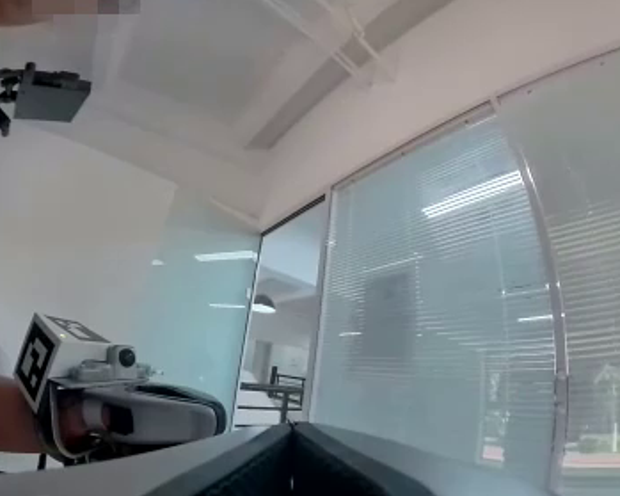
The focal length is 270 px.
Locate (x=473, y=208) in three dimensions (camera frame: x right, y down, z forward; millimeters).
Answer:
(612, -161, 939)

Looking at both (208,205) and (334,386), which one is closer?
(334,386)

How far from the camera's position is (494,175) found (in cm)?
90.3

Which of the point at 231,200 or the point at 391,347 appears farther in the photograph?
the point at 231,200

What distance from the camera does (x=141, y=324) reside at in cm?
144.0

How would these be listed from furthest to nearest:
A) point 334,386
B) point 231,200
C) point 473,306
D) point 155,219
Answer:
point 231,200, point 155,219, point 334,386, point 473,306

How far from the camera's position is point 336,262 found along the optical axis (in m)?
1.407

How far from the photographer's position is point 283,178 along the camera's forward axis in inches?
87.42

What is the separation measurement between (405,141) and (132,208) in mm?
1670

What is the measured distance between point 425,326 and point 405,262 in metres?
0.284

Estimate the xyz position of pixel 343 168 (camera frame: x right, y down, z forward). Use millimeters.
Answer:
(204, -486, 1624)

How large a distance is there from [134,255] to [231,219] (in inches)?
31.99

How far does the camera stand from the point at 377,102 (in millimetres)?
1602

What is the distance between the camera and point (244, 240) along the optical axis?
2129 mm

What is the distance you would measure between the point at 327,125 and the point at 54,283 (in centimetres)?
207.9

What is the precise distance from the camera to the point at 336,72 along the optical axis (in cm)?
198.9

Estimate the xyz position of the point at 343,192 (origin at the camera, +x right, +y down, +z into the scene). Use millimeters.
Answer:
(197, -325, 1581)

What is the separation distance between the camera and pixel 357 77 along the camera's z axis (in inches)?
70.31

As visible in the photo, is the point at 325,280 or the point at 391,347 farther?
the point at 325,280

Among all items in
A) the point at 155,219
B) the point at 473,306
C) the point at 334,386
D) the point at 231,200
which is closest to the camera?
the point at 473,306

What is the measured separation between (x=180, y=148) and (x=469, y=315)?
2.361 meters

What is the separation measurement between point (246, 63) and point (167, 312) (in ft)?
6.355

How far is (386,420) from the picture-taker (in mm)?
862
